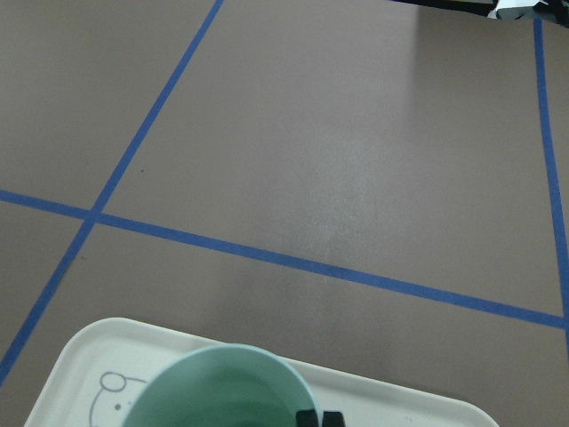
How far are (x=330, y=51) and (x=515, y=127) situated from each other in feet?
0.72

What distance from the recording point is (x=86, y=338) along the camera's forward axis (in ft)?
0.96

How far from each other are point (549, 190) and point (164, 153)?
14.51 inches

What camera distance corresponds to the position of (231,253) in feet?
1.13

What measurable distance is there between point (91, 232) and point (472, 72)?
439mm

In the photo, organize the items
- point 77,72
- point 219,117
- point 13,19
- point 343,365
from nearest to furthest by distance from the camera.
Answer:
point 343,365 → point 219,117 → point 77,72 → point 13,19

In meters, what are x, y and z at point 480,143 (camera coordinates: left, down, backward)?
(-0.199, -0.069, -0.416)

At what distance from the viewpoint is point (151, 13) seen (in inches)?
20.17

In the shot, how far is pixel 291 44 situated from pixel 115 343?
1.235 feet

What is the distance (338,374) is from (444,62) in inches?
14.88

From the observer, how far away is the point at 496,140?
41.9 centimetres

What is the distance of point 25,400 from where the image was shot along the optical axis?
0.28 meters

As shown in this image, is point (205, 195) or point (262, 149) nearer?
point (205, 195)

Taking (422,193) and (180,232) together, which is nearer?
(180,232)

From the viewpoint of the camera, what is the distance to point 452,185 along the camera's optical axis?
1.270ft

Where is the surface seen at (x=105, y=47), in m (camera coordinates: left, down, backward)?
(0.208, -0.191, -0.476)

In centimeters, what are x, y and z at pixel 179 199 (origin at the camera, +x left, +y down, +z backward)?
(9.5, -1.1, -37.0)

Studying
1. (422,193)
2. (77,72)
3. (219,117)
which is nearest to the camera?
(422,193)

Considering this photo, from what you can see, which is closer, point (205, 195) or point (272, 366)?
point (272, 366)

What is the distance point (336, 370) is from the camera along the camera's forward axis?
297 mm

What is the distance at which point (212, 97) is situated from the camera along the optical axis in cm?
43.9

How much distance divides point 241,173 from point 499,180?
24.6 centimetres

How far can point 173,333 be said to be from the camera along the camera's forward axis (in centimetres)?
29.8
